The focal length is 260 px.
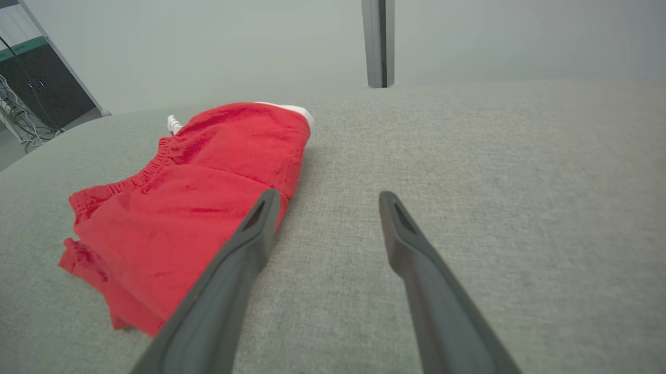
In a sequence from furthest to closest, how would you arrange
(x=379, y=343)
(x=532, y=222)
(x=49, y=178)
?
(x=49, y=178), (x=532, y=222), (x=379, y=343)

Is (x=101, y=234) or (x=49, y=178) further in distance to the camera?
(x=49, y=178)

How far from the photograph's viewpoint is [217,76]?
712 millimetres

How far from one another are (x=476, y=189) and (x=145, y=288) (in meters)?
0.204

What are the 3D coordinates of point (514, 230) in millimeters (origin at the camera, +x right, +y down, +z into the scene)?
(106, 28, 145)

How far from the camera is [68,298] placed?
0.165 m

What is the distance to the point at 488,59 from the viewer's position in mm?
537

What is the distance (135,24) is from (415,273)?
92.5 cm

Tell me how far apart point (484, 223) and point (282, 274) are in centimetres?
12.5

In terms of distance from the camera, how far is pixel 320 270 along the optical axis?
0.486 ft

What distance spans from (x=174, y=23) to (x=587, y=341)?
88.2cm

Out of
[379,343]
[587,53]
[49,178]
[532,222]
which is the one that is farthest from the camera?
[587,53]

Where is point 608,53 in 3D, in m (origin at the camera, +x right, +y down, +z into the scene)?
(0.542, -0.255, 0.464)

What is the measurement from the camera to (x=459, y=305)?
0.201ft

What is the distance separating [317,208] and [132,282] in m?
0.113

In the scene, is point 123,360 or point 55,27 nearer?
point 123,360

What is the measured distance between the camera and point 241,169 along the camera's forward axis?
0.562ft

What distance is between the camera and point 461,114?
0.248 meters

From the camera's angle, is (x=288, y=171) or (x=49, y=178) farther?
(x=49, y=178)

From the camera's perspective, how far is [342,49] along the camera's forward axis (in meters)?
0.591

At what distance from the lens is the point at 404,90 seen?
32.5cm

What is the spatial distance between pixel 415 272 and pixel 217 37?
0.758 m

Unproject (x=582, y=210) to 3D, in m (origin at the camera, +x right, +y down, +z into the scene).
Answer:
(0.151, 0.016, 0.147)
